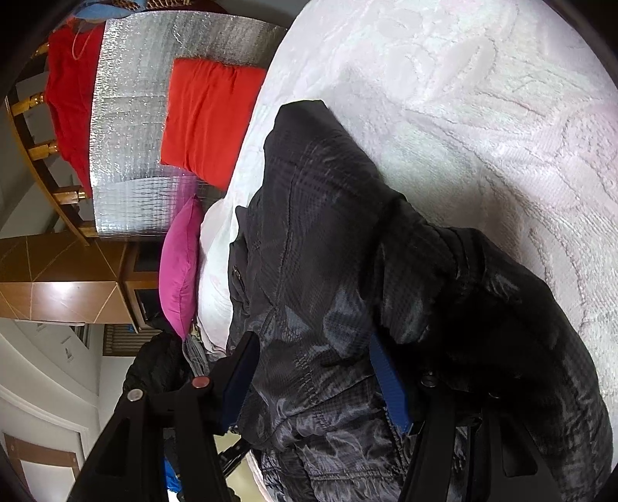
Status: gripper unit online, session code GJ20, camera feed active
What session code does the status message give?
GJ20

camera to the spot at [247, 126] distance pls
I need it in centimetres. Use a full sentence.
From where the picture was taken, the spot at [247, 126] is about 52 cm away.

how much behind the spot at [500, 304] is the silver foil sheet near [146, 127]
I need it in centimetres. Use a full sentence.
In this image, the silver foil sheet near [146, 127] is behind the spot at [500, 304] by roughly 50 cm.

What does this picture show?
It shows a black padded jacket spread out on a bed in a room, seen from just behind a gripper, with colourful pillows further back.

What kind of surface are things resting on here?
A bed with a white cover

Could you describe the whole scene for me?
A dark, shiny quilted jacket lies on a white patterned bedspread, with black gripper fingers reaching in from the bottom of the view. Beyond it are a red pillow, a pink pillow and a silver foil-like sheet. Brown wooden furniture and pale walls are visible at the left, and the room appears turned on its side.

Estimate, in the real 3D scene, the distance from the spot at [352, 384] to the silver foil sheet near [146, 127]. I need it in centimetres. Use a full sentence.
The silver foil sheet near [146, 127] lies at a distance from the spot at [352, 384] of about 97 cm.

